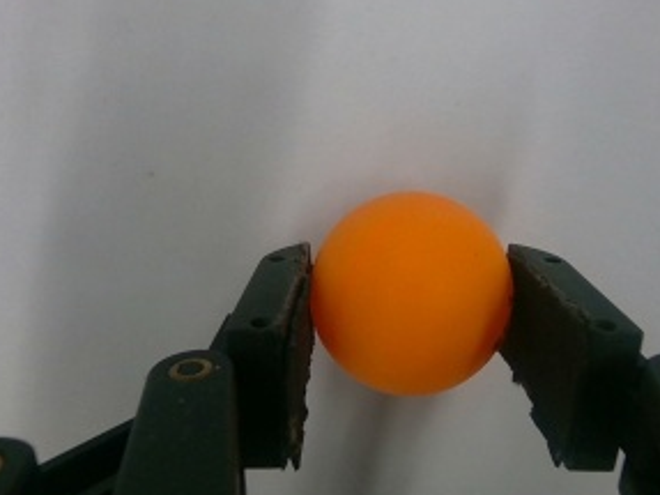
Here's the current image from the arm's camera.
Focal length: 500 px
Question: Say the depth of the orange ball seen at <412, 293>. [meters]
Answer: Approx. 0.075m.

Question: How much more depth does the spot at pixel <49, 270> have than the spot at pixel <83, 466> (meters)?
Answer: Approx. 0.067m.

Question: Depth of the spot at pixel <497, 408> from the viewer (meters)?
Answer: Approx. 0.128m.

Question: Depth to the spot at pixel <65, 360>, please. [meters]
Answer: Approx. 0.134m.

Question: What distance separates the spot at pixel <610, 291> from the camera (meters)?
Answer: Approx. 0.121m.

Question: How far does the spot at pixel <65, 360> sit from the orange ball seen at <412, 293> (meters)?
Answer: Approx. 0.103m.

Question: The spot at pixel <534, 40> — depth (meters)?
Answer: Approx. 0.113m.

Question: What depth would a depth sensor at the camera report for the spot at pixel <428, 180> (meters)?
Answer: Approx. 0.120m.

